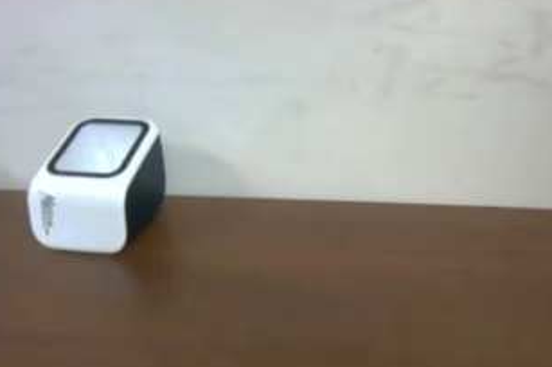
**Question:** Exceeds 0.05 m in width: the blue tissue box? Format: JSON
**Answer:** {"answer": null}

**Question:** What's the small box's width? Use metres. Format: JSON
**Answer:** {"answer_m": 0.119}

